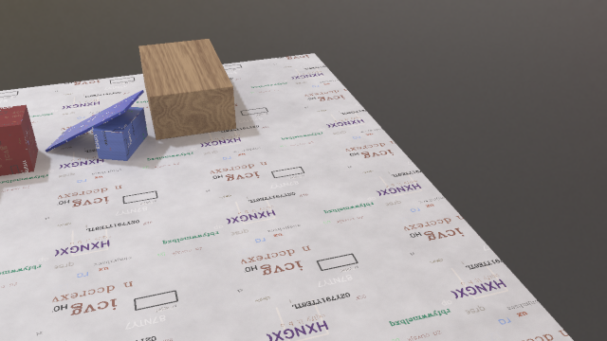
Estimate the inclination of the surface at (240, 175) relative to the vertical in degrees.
90 deg
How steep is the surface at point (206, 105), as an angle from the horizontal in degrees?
90 deg
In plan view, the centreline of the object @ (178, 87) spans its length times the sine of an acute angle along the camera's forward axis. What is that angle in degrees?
73 deg
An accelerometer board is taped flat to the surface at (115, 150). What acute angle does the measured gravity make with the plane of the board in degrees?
0 deg
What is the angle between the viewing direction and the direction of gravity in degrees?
58 deg
